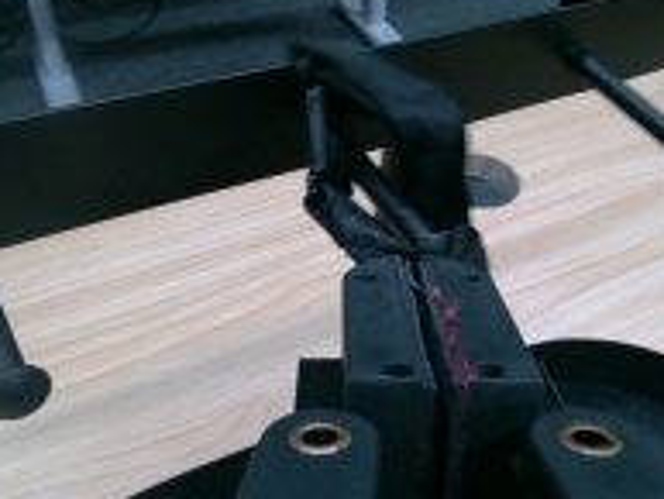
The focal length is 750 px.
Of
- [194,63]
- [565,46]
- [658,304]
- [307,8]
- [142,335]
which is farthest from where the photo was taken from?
[307,8]

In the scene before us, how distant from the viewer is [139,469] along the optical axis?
0.289 meters

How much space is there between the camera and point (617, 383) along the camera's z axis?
315 millimetres

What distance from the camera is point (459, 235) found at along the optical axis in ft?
0.396

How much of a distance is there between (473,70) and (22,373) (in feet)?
0.352

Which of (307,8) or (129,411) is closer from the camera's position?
(129,411)

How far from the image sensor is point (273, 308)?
0.351 meters

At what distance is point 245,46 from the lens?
1.756m

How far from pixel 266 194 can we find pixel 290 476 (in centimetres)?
34.8

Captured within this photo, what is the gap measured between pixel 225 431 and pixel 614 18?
0.699 ft

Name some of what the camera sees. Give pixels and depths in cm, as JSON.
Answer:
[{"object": "dark strap", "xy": [400, 132], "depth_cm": 11.3}]

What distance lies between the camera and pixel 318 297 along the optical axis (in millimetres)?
357

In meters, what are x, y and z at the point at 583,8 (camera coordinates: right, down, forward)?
(0.054, -0.051, 0.161)

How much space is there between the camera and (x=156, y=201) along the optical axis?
0.449 feet

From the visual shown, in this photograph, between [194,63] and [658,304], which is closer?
[658,304]

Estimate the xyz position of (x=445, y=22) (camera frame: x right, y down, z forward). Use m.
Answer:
(0.283, -0.565, 1.884)

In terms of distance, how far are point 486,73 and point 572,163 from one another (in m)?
0.300

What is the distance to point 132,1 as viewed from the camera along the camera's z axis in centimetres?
187.8
